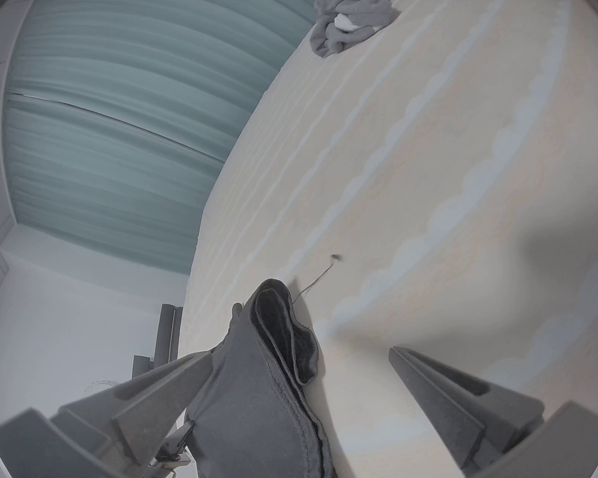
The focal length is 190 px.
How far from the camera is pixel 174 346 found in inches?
64.97

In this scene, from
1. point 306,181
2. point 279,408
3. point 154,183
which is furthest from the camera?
point 154,183

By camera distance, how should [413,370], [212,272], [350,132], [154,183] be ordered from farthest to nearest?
[154,183], [212,272], [350,132], [413,370]

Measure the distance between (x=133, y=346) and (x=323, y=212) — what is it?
8.731 ft

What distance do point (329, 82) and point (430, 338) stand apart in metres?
0.351

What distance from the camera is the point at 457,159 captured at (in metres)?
0.088

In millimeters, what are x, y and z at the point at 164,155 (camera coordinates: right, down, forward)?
(-1054, -685, 1298)

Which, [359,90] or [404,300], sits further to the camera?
[359,90]

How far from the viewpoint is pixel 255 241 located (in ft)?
0.941

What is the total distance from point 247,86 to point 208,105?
297 millimetres

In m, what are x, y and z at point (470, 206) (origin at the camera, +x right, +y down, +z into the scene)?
(0.084, -0.018, 0.077)

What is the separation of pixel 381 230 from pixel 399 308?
4.9 centimetres

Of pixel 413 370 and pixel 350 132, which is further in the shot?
pixel 350 132

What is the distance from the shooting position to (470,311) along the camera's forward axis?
63 millimetres

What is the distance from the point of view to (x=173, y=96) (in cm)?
103.7

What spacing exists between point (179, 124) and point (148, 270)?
1.746 meters

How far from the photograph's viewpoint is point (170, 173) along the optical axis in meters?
1.416

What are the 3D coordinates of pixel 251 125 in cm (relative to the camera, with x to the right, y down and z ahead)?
(-21.6, -52.9, 82.5)

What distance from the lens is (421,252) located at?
0.302 feet

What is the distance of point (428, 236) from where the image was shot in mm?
92

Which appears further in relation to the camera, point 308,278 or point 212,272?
point 212,272

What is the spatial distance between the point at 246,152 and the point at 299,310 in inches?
24.42

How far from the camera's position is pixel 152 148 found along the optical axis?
122.9 centimetres
